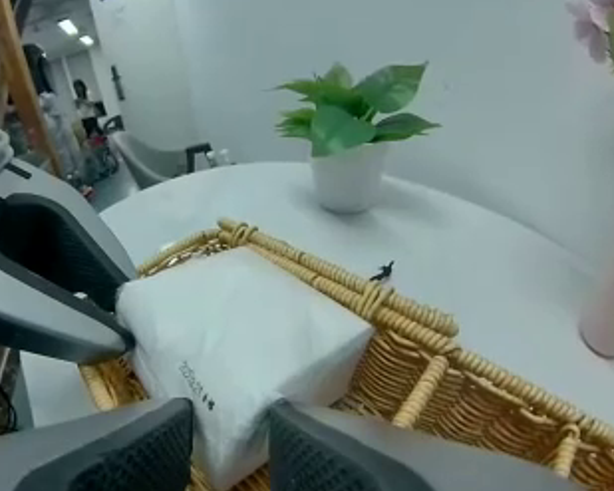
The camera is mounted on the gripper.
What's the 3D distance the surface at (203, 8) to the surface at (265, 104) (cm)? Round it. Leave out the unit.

90

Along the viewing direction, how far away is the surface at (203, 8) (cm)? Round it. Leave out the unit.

135

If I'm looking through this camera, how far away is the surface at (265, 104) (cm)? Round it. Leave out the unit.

108

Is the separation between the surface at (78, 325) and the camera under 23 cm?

yes

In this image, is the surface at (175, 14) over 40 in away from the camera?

yes

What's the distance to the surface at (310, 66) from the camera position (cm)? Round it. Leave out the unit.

74

